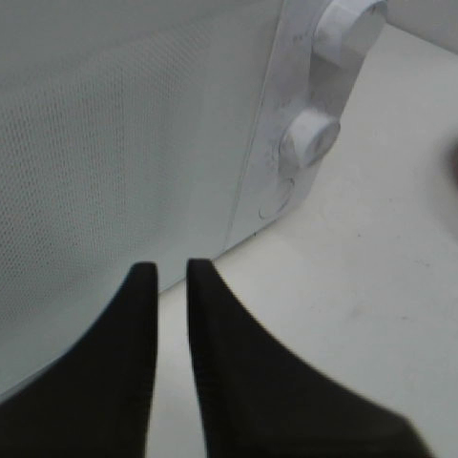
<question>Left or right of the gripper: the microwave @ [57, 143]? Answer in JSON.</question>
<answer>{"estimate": "left"}</answer>
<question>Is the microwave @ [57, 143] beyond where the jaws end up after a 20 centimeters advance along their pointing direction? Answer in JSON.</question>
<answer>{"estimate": false}</answer>
